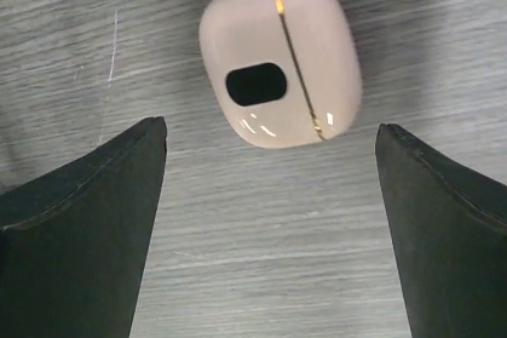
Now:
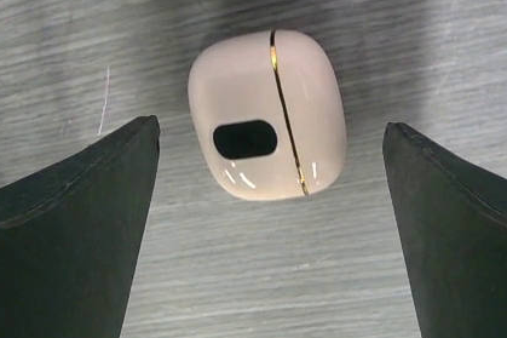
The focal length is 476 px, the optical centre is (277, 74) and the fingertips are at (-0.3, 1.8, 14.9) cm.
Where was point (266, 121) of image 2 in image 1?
[275, 64]
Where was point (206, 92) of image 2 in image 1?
[216, 39]
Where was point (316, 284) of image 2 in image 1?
[325, 232]
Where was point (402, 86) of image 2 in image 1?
[408, 25]
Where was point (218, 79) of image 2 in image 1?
[227, 26]
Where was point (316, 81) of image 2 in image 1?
[324, 24]
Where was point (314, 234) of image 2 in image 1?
[322, 181]
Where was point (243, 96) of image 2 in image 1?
[252, 41]
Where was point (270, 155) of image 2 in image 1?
[281, 100]
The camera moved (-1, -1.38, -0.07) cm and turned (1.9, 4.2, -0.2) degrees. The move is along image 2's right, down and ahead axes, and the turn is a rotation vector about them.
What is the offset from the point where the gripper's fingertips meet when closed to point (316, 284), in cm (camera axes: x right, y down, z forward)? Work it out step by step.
Match in image 1: (325, 232)
Lens distortion: small
Without the rotation = (325, 232) rotated by (-1.9, -4.2, 0.2) degrees = (290, 249)
Shift in y = 249 - 284 = -35 px
Pixels from centre = 249 - 74 = 175 px
Depth = (focal length * move down - pixels from centre * move ahead) / shift = (476 * (-1.38) - 175 * (-0.07)) / (-35) = (-656.88 - (-12.25)) / (-35) = -644.63 / (-35) = 18.4 cm
Right of the camera = (x - centre x) * depth / focal length = (316 - 277) * 18.4 / 476 = 1.5 cm
Down from the camera = (y - centre y) * depth / focal length = (284 - 74) * 18.4 / 476 = 8.1 cm
Offset = (right, down, depth) - fingertips = (1.5, 8.1, 18.4) - (-0.3, 1.8, 14.9) = (1.8, 6.3, 3.5) cm
Would the fingertips close on that exact spot? no
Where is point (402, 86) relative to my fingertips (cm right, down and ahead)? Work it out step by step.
Match in image 1: (408, 25)
Lens distortion: small
Without the rotation = (408, 25) rotated by (-1.9, -4.2, 0.2) degrees = (371, 42)
Shift in y = 42 - 86 = -44 px
Pixels from centre = 42 - 74 = -32 px
Depth = (focal length * move down - pixels from centre * move ahead) / shift = (476 * (-1.38) - (-32) * (-0.07)) / (-44) = (-656.88 - 2.24) / (-44) = -659.12 / (-44) = 15.0 cm
Right of the camera = (x - centre x) * depth / focal length = (402 - 277) * 15.0 / 476 = 3.9 cm
Down from the camera = (y - centre y) * depth / focal length = (86 - 74) * 15.0 / 476 = 0.4 cm
Offset = (right, down, depth) - fingertips = (3.9, 0.4, 15.0) - (-0.3, 1.8, 14.9) = (4.2, -1.4, 0.1) cm
Would the fingertips close on that exact spot? maybe
